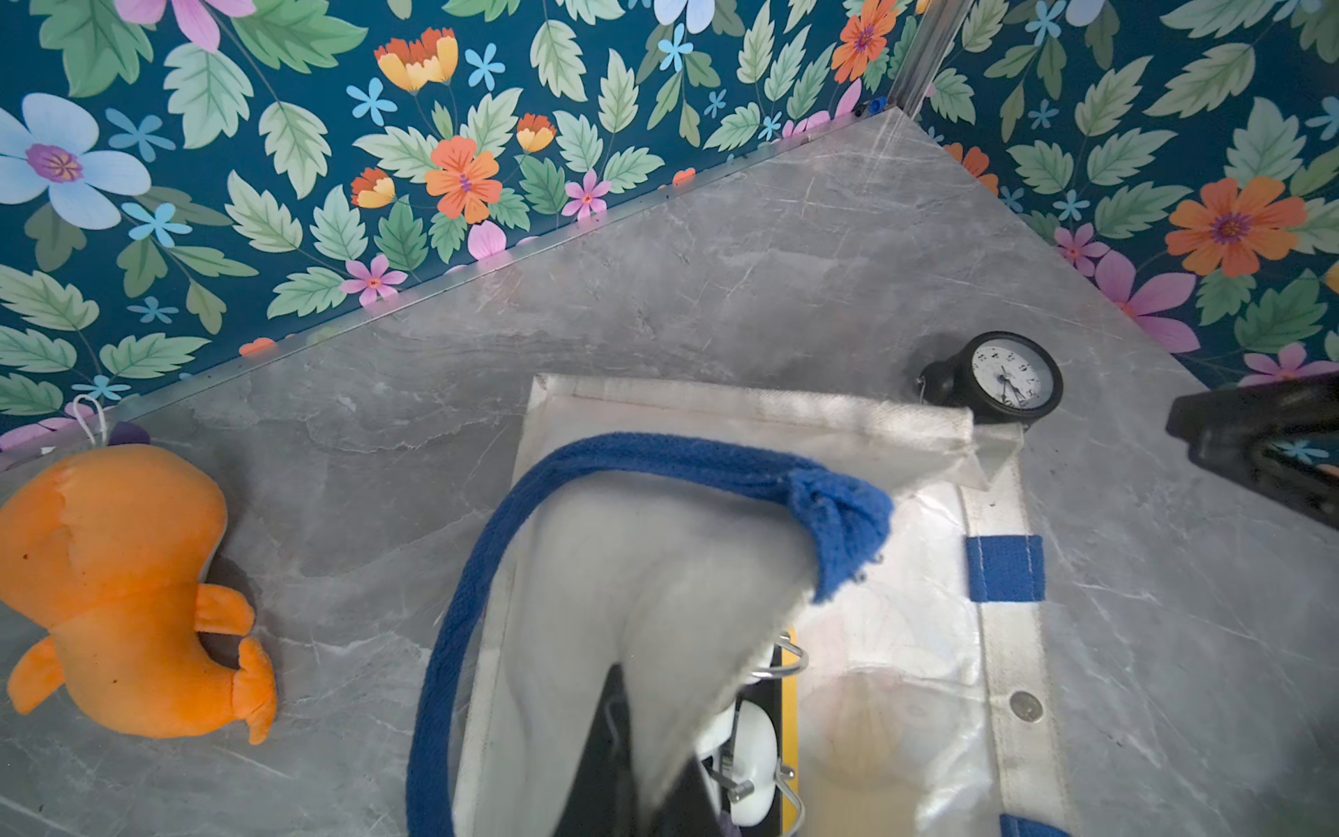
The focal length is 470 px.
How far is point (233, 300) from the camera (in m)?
0.43
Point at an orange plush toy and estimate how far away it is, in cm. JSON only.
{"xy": [114, 527], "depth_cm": 30.6}
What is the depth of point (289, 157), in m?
0.37
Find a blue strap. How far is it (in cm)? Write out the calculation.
Pixel: (1006, 562)
Endpoints: (968, 570), (1044, 567)
Apparent size = √((1044 - 968)² + (570 - 567)²) = 76 px
Actual size ≈ 5.3 cm
Distance = focal length × actual size / apparent size = 470 × 5.3 / 76 = 32.8 cm
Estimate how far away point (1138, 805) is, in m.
0.32
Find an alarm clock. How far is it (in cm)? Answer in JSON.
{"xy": [1001, 379], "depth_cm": 39.8}
